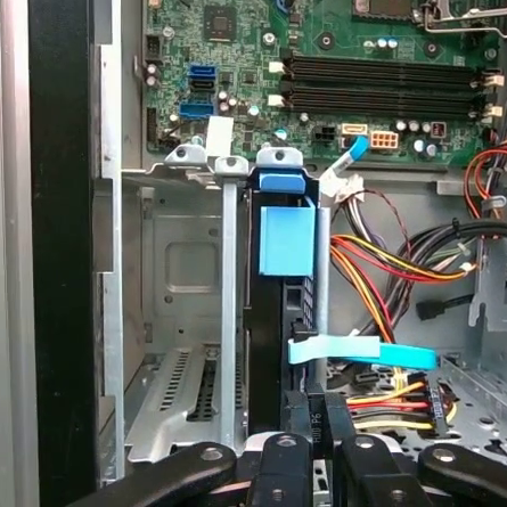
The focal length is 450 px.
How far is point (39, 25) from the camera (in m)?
0.140
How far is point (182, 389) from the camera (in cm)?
24.3
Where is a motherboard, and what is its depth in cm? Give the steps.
Pixel: (315, 51)
Endpoints: (144, 63), (496, 63)
Span in the image = 496 - 144 = 352 px
Actual span ~ 24.2 cm
Distance from the camera = focal length * actual span / span in the image = 450 * 24.2 / 352 = 30.9 cm
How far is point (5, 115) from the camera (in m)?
0.302
